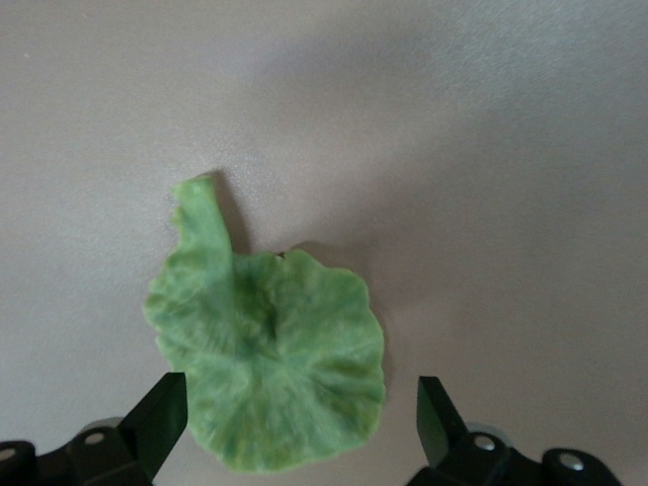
the lettuce seen at (268, 359) alignment move from the gripper's centerline = left: 1.7 cm and up: 0.7 cm
gripper approach offset of the lettuce seen at (268, 359) = 2.2 cm
